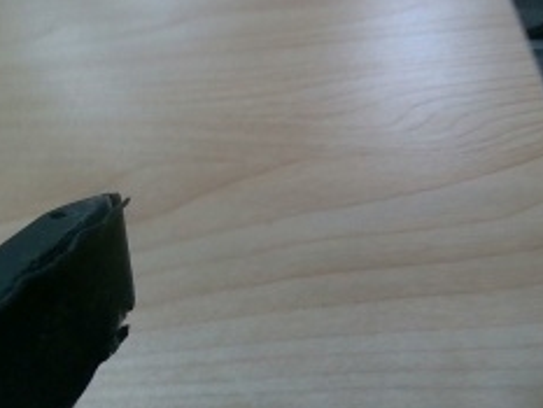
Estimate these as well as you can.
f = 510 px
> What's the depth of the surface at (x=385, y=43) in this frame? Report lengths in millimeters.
about 211mm
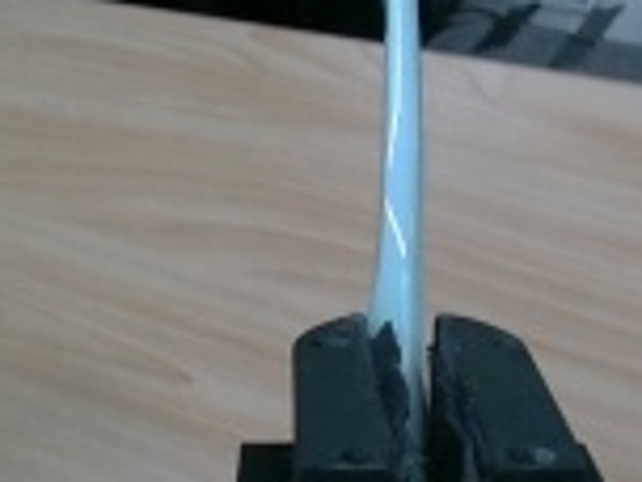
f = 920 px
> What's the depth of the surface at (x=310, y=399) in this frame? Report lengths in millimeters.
about 89mm
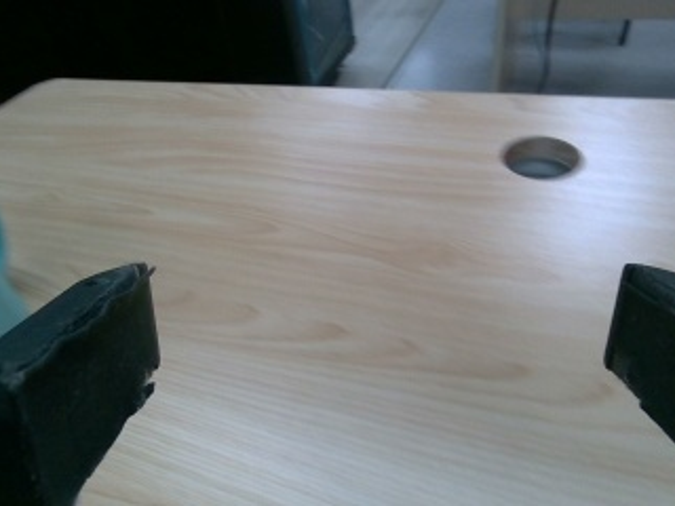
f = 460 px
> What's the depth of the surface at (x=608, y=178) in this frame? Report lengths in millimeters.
about 275mm
